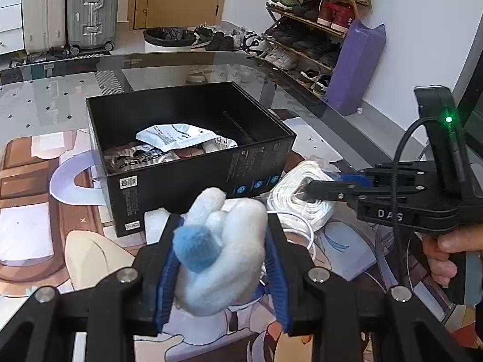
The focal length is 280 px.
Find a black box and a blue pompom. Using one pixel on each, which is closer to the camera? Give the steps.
Black box: at (190, 143), depth ≈ 26.2 cm
Blue pompom: at (196, 250), depth ≈ 8.3 cm
Comparison: 8.3 < 26.2
Closer to the camera: blue pompom
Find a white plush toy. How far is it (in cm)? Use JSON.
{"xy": [226, 257], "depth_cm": 9.0}
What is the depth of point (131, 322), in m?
0.062
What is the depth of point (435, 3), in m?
0.990
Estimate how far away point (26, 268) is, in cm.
16.9
